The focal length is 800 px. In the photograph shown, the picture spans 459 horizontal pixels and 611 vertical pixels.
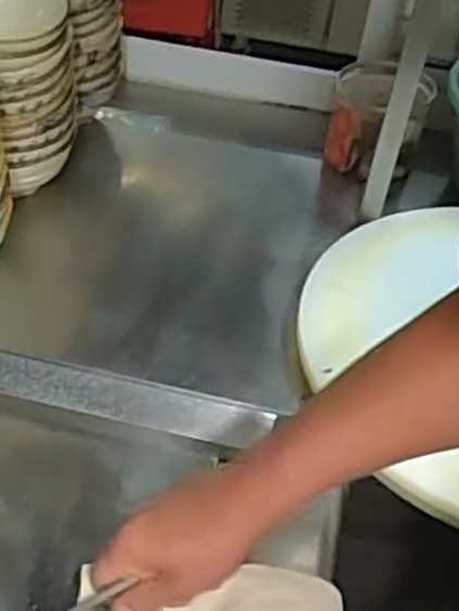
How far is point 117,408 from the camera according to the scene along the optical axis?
81.3 cm

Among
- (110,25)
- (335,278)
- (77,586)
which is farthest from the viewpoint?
(110,25)

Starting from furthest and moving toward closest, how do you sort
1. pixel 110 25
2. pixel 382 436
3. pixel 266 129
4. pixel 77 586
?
pixel 266 129 > pixel 110 25 > pixel 77 586 > pixel 382 436

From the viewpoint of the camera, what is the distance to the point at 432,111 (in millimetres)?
1133

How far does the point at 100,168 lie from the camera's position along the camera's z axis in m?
1.175

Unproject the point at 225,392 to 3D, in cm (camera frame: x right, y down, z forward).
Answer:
(-0.4, 8.9, 81.7)

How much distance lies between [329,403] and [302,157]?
68.2 centimetres

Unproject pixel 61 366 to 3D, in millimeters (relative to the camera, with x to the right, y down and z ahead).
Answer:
(-175, 63, 820)

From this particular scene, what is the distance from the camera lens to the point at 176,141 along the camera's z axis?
3.814 feet

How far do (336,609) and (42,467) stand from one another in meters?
0.315

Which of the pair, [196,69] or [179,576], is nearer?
[179,576]

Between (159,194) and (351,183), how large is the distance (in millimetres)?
264

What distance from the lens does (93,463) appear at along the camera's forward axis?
2.603 feet

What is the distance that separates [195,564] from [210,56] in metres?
0.954

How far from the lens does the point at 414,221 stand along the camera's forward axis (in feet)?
3.195

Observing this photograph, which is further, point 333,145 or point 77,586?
point 333,145

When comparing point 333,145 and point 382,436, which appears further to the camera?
point 333,145

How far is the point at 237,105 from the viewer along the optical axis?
1242 mm

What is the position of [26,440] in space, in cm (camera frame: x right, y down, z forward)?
(-20.8, 13.8, 80.4)

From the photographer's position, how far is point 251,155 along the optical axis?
1140mm

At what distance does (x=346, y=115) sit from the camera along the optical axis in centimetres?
110.4

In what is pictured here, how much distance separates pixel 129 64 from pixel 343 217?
42.7cm

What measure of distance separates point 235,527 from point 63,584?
267mm
